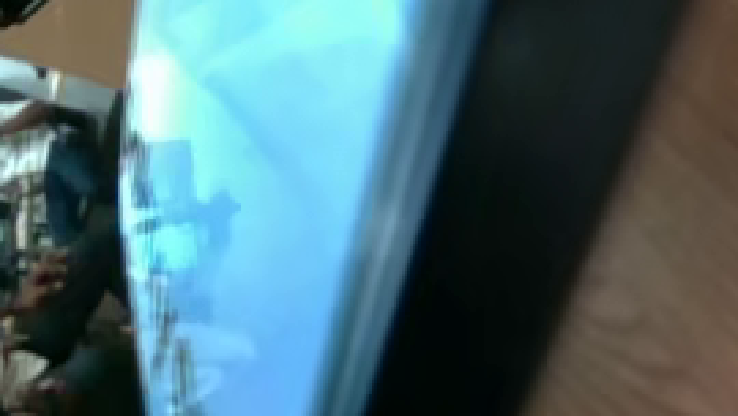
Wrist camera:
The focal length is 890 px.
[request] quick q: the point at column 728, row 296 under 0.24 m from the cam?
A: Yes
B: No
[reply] B: No
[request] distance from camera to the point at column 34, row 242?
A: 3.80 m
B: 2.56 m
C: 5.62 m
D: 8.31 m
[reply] B: 2.56 m
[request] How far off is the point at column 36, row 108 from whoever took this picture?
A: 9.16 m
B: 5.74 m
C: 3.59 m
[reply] C: 3.59 m
